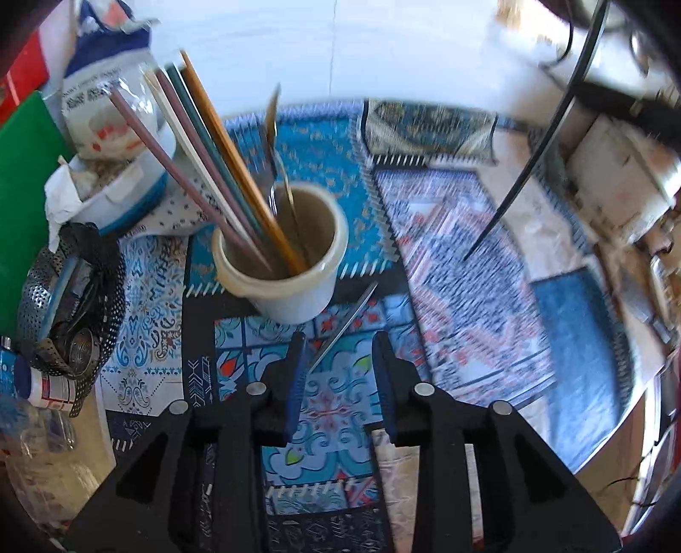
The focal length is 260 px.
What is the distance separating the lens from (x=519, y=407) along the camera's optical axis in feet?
0.673

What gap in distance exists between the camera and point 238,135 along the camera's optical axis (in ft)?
1.031

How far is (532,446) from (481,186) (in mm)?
373

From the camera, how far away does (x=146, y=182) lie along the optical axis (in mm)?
207

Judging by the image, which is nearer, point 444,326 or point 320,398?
point 320,398

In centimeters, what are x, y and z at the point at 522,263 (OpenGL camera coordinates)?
(23.5, 1.4, -27.9)

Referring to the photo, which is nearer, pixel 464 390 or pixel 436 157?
pixel 464 390

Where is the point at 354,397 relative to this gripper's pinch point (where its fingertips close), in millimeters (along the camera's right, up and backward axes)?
(12, -72, -78)

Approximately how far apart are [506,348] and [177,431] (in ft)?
0.954

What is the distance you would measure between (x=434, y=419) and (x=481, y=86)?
45.1cm

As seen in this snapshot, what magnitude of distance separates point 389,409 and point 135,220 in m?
0.304

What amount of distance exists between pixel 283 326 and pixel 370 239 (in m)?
0.129

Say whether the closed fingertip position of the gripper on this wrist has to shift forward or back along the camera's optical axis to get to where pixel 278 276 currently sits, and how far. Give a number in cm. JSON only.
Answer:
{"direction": "forward", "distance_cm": 7.2}

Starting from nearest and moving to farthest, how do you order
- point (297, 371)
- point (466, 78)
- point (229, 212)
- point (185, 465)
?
point (185, 465) < point (297, 371) < point (229, 212) < point (466, 78)

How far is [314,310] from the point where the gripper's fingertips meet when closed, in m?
0.095

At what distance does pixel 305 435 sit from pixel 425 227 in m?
0.249

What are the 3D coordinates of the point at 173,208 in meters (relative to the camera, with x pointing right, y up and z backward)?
(-0.200, 0.078, -0.260)

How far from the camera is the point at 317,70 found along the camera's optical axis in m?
0.267

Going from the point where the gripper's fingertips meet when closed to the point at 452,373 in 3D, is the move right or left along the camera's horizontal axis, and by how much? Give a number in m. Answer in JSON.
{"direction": "right", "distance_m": 0.106}

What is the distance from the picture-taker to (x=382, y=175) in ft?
1.055

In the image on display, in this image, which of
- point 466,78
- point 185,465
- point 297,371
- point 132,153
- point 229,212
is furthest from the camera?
point 466,78

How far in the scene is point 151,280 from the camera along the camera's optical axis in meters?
0.239

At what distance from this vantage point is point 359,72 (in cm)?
27.6

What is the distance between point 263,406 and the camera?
0.240 ft

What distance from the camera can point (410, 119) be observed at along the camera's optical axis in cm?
33.9

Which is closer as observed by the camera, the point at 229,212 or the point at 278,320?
the point at 229,212

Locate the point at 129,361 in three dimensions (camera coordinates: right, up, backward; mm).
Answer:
(-224, -93, -198)
